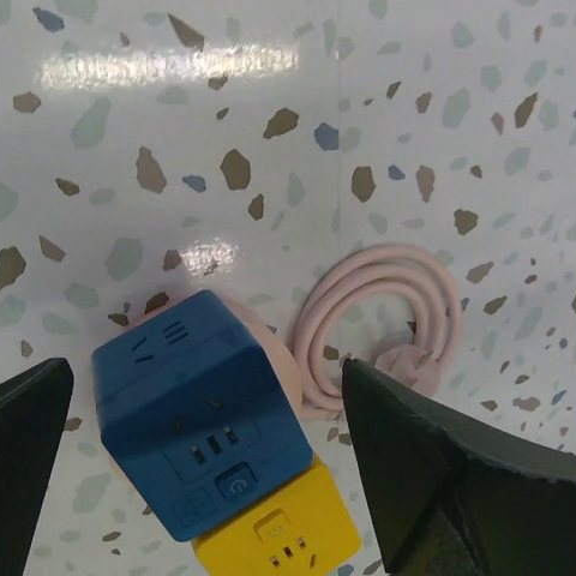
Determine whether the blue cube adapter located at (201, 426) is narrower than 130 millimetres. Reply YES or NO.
YES.
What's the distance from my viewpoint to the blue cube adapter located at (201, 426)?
Approximately 151 millimetres.
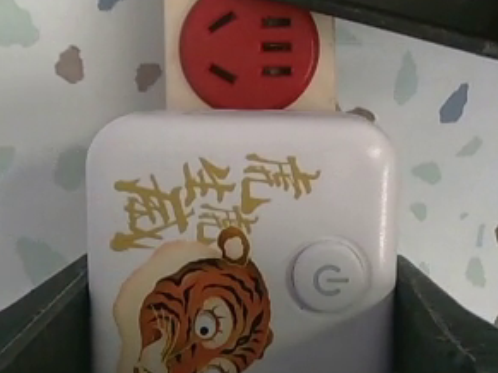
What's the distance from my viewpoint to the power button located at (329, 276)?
Approximately 118 millimetres.
